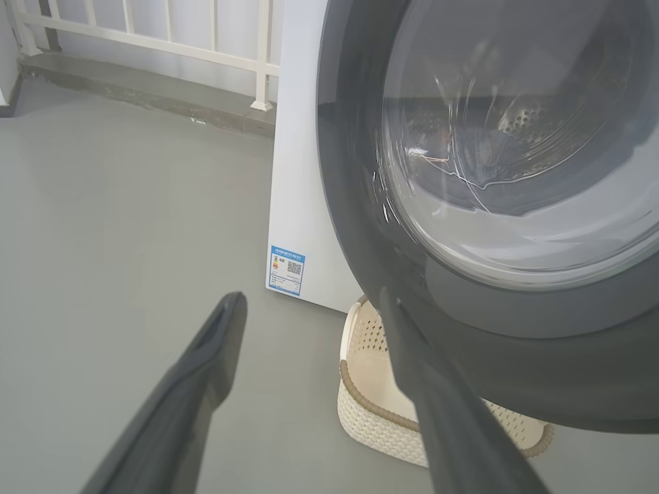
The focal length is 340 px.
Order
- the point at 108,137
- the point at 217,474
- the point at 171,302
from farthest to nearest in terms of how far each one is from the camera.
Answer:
the point at 108,137
the point at 171,302
the point at 217,474

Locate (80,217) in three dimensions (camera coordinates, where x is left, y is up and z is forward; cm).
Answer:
(53.6, 6.4, 70.0)

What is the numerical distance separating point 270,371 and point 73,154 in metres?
0.80

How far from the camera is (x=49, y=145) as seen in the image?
0.86 meters

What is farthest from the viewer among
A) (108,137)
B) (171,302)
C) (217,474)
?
(108,137)

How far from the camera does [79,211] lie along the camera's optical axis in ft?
2.34

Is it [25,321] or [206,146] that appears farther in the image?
[206,146]

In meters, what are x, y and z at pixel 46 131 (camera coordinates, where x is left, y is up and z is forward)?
(0.803, 0.328, 0.900)

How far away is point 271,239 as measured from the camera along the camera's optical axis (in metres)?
0.56

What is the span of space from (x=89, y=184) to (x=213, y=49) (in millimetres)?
541

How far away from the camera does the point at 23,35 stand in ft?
3.39

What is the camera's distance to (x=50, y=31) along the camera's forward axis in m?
1.07

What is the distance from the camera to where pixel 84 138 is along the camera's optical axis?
2.946ft

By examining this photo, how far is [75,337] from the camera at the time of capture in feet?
1.65

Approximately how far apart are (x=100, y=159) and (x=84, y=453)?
73.4 cm

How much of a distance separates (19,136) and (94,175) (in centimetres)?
29.7

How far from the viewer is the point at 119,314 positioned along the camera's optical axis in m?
0.55

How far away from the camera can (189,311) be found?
58.5 centimetres

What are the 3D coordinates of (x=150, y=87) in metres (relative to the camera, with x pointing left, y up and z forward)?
(0.580, 0.519, 1.052)

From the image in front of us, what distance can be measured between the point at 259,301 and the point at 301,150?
303 mm

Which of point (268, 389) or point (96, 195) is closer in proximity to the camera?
point (268, 389)

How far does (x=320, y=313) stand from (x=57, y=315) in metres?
0.44

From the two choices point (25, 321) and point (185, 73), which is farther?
point (185, 73)
